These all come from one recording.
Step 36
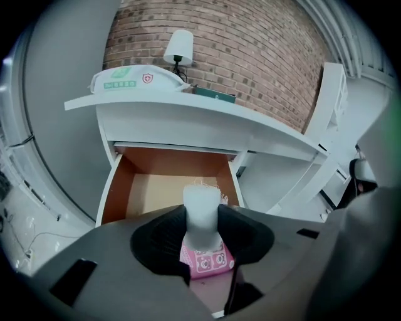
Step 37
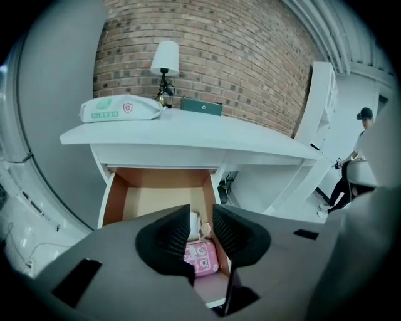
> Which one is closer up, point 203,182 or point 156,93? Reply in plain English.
It looks like point 203,182 is nearer.
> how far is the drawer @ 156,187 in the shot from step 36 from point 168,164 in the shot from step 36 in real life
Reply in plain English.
About 3.6 inches apart.
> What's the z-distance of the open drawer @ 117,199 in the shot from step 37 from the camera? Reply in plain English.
8.3 inches or so.
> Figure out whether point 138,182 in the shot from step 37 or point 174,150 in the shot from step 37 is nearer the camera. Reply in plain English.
Point 174,150 in the shot from step 37 sits closer.
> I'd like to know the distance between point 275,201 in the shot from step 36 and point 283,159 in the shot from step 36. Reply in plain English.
About 11.6 inches, straight-line.
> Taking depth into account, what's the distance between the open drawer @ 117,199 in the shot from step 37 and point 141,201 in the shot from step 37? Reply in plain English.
About 3.4 inches apart.
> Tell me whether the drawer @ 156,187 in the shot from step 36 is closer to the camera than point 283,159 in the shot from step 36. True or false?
true
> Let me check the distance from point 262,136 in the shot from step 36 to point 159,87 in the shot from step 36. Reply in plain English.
9.4 inches or so.
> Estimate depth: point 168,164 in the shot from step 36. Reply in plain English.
The depth is 10.1 inches.
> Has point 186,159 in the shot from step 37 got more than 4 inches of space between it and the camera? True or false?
true
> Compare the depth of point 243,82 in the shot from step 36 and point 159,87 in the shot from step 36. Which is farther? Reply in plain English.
Point 243,82 in the shot from step 36 is deeper.
